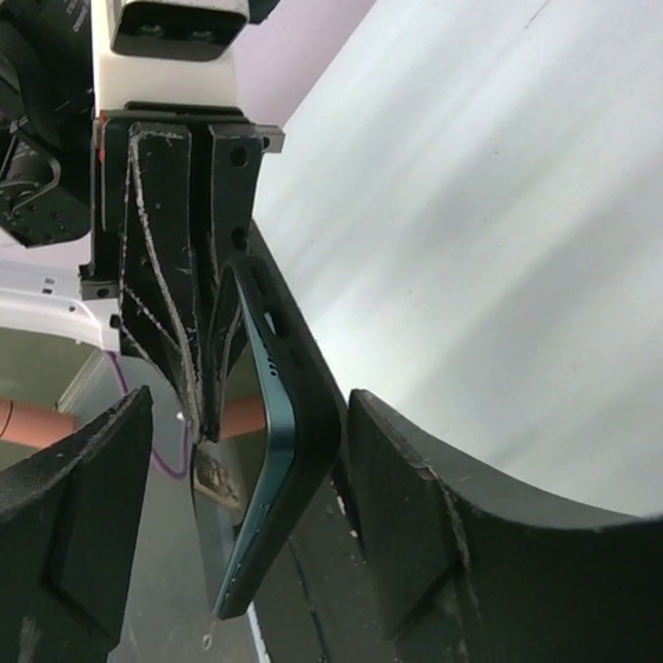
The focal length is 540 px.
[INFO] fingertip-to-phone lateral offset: 0.1 inches right
